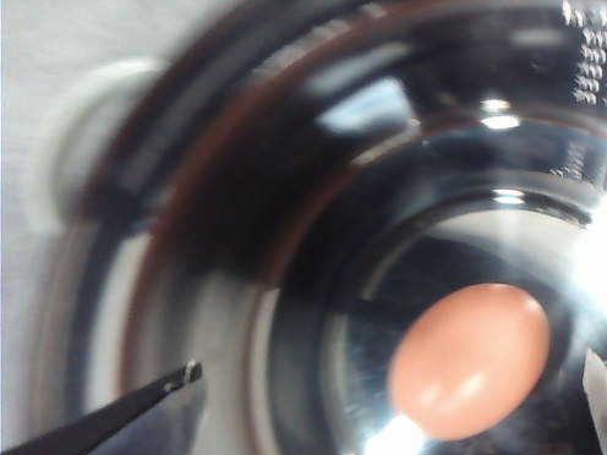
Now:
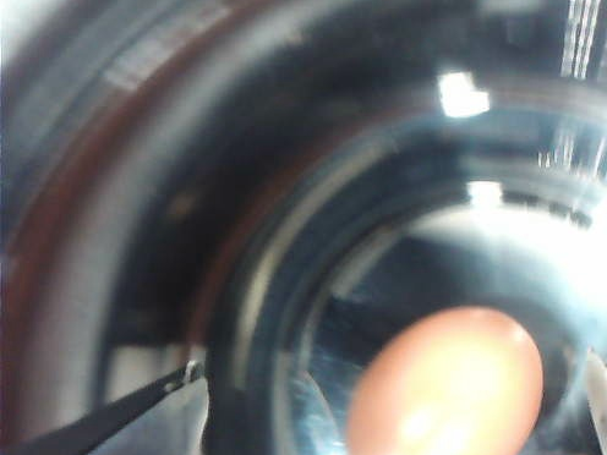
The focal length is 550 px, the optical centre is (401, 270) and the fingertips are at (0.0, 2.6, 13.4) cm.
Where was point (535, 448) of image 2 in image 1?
[536, 398]
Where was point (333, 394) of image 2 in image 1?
[375, 352]
